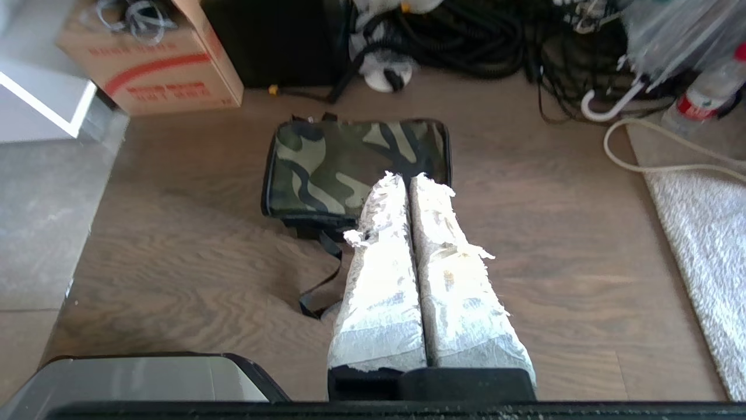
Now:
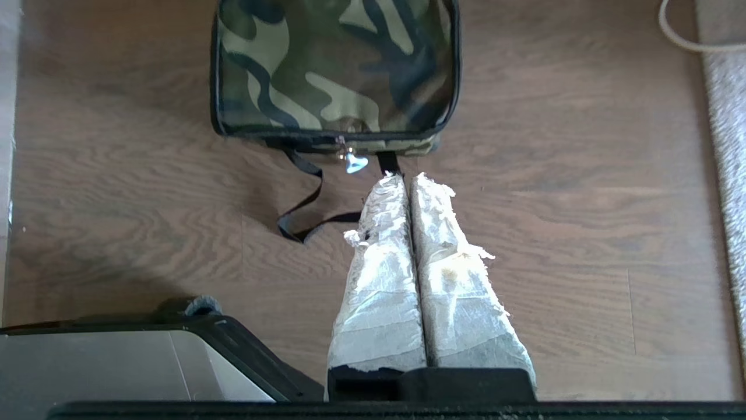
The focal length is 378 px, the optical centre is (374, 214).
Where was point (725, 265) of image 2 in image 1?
[705, 347]
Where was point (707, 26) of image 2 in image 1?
[642, 154]
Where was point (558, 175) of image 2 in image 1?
[541, 265]
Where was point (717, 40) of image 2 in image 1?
[652, 164]
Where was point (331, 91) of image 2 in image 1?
[354, 186]
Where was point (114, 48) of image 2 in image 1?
[186, 163]
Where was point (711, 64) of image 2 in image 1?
[651, 180]
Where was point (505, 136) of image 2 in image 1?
[493, 232]
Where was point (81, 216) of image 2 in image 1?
[128, 292]
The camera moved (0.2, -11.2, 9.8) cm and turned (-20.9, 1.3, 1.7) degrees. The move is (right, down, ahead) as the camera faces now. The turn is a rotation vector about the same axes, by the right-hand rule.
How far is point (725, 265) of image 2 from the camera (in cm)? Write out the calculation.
In image 1: (705, 347)
Lens distortion: small
Without the rotation = (705, 347) rotated by (20.9, -1.3, -1.7) degrees = (675, 194)
Shift in y = 194 - 265 = -71 px
Pixels from centre = 194 - 214 = -20 px
Depth = (focal length · move down - pixels from centre · move ahead) / shift = (378 · (-11.2) - (-20) · 9.8) / (-71) = (-4233.6 - (-196)) / (-71) = -4037.6 / (-71) = 56.9 cm
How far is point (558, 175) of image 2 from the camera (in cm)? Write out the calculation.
In image 1: (541, 265)
Lens distortion: small
Without the rotation = (541, 265) rotated by (20.9, -1.3, -1.7) degrees = (533, 120)
Shift in y = 120 - 175 = -55 px
Pixels from centre = 120 - 214 = -94 px
Depth = (focal length · move down - pixels from centre · move ahead) / shift = (378 · (-11.2) - (-94) · 9.8) / (-55) = (-4233.6 - (-921.2)) / (-55) = -3312.4 / (-55) = 60.2 cm
